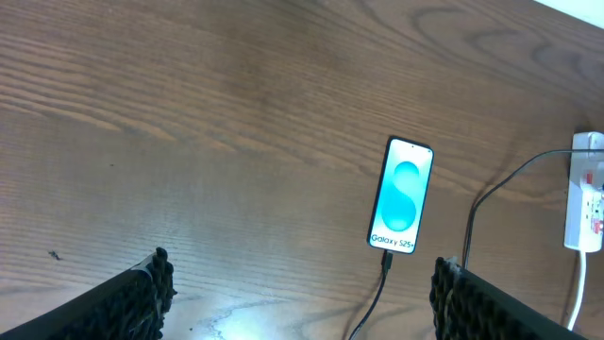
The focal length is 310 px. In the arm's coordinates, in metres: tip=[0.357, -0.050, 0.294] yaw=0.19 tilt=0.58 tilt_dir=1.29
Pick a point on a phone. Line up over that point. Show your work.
Phone: at (393, 232)
Spot straight below the gripper: (234, 209)
Error right in the image ≈ 0.222 m
Error up in the image ≈ -0.033 m
Image right, in the arm's axes = (cos(yaw), sin(yaw)) = (cos(0.19), sin(0.19)) = (0.982, 0.189)
Image up, in the arm's axes = (-sin(yaw), cos(yaw)) = (-0.189, 0.982)
Move = error right · image right + error up · image up = 0.222 · (0.982, 0.189) + (-0.033) · (-0.189, 0.982) = (0.224, 0.010) m
Goal = tip + move = (0.357, -0.050) + (0.224, 0.010) = (0.581, -0.040) m
Length of the move = √(0.224² + 0.010²) = 0.224 m
Lined up before the move (within 0.02 m)? 0.224 ≥ 0.02, so no
